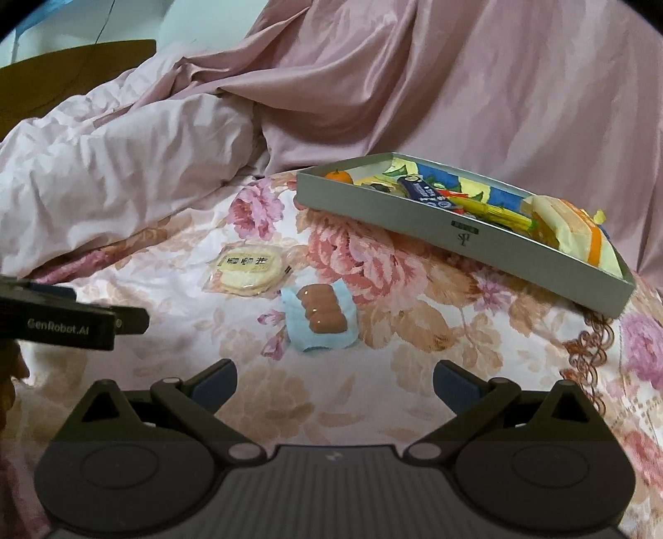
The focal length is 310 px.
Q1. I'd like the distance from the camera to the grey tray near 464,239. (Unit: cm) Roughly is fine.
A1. 24

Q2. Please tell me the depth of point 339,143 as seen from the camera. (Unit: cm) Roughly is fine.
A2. 51

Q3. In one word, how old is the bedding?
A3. Unknown

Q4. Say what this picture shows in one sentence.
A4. A robot gripper is held over a flowery bedspread with a shallow grey box of colourful packets and two small items lying on it.

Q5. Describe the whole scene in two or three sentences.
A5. A bed is covered with a floral spread, with rumpled white and pink bedding behind it. A grey box holding several colourful packages sits on the bed, and in front of it are a pale round item in a clear wrapper and a brown item on a light blue wrapper. Black gripper jaws fill the bottom of the view, and part of another device labelled GenRobot.AI comes in from the left.

